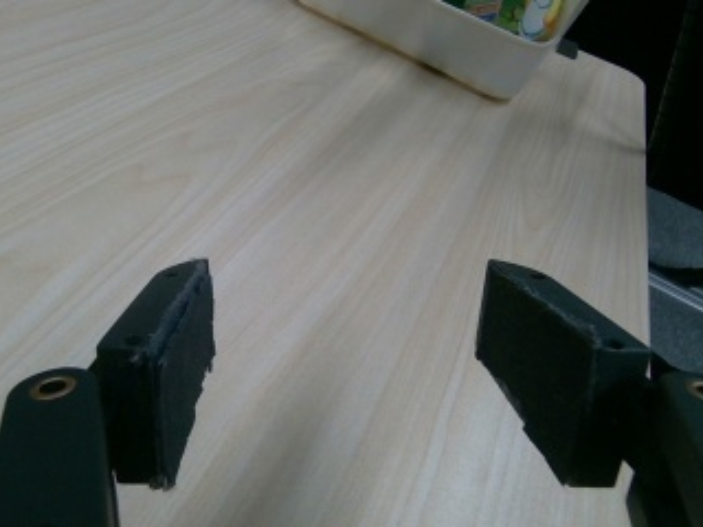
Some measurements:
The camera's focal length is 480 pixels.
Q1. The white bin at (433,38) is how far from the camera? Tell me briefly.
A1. 370 mm from the camera.

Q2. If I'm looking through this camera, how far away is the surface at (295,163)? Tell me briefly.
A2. Roughly 261 mm from the viewpoint.

